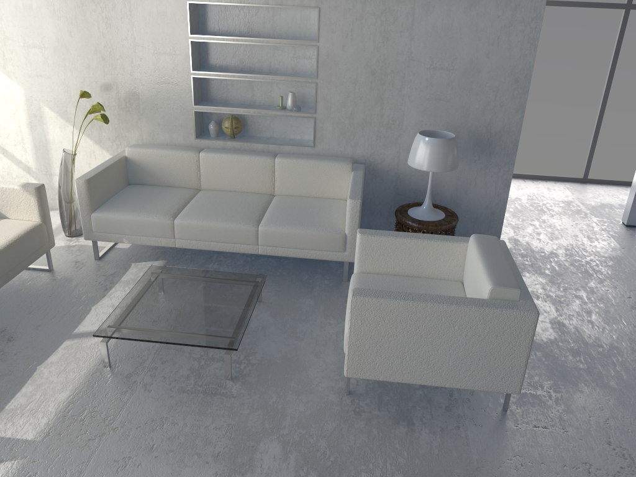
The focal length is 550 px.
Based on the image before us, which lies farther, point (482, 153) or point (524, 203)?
point (524, 203)

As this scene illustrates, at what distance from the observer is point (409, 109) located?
13.1 feet

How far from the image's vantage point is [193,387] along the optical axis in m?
2.68

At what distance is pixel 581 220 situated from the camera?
4.91m

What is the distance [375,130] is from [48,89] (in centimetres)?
253

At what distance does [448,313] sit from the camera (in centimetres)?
236

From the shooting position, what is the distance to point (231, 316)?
9.60 feet

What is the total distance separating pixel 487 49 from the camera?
3781 mm

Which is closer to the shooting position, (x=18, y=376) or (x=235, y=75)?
(x=18, y=376)

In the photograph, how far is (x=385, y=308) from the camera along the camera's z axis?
7.81 ft

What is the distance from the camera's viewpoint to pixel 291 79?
400 cm

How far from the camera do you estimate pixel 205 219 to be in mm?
3640

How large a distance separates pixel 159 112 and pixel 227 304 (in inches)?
75.3

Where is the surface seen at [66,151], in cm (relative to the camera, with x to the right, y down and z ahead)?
(-182, -63, 400)

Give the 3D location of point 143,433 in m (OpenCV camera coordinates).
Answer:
(-0.76, 0.85, 2.40)

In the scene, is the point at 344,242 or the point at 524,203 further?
the point at 524,203

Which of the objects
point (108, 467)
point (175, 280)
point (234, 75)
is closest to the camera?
point (108, 467)

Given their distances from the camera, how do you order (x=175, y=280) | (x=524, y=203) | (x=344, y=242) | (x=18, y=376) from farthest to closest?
(x=524, y=203) → (x=344, y=242) → (x=175, y=280) → (x=18, y=376)

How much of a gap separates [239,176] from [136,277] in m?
1.05

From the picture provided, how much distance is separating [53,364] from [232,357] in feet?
2.97

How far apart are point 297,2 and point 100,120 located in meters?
1.59

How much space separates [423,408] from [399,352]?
14.1 inches

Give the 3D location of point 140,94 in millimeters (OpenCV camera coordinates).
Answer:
(-1342, -1093, 4167)
